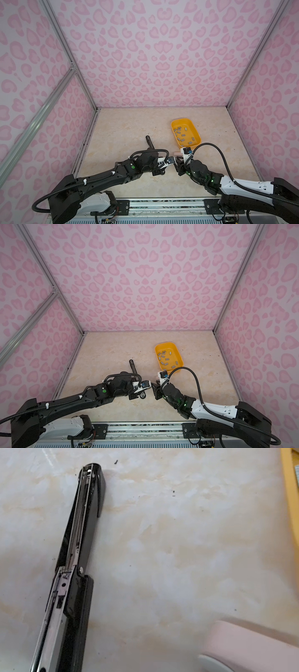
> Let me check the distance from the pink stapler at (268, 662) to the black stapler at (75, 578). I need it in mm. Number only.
150
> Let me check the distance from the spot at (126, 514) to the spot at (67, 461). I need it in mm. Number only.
152
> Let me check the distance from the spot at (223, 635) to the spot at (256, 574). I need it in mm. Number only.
73
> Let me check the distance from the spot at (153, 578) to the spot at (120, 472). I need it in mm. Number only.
155
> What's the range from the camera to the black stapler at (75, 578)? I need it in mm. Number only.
239
